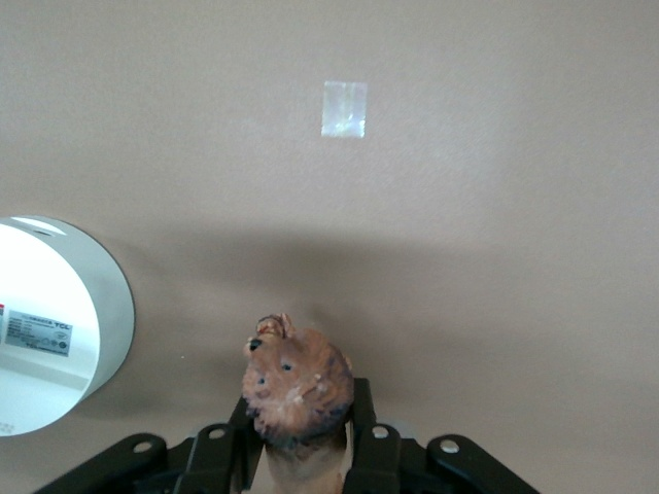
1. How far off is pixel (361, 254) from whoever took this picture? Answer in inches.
Its depth is about 9.4 in.
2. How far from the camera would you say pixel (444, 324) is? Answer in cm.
Maybe 24.4 cm.
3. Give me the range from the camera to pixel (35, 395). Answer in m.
0.213 m from the camera.
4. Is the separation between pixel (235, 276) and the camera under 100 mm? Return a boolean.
False
